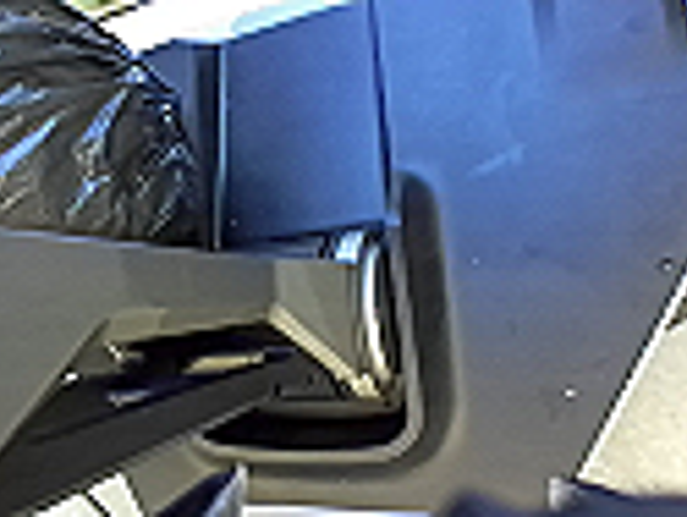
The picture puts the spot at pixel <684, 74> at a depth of 35.8 cm.
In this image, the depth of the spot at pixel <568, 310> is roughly 36.1 cm.
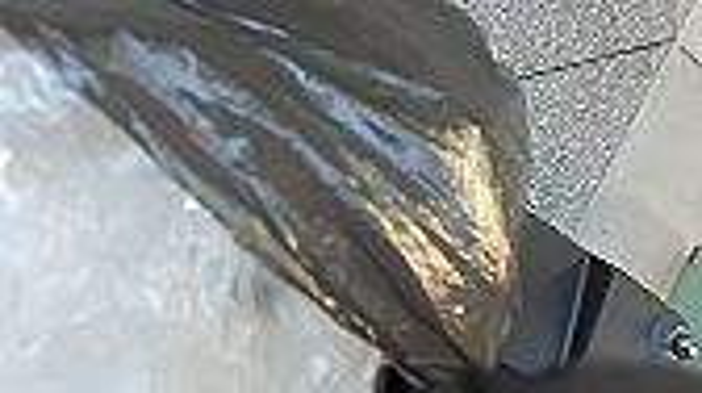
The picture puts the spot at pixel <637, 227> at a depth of 103.9 cm.
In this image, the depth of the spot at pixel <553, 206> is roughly 96.5 cm.
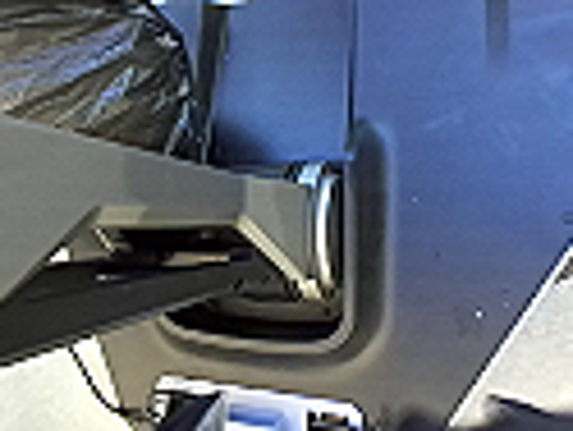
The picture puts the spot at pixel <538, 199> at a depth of 34.9 cm.
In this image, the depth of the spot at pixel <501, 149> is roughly 36.1 cm.
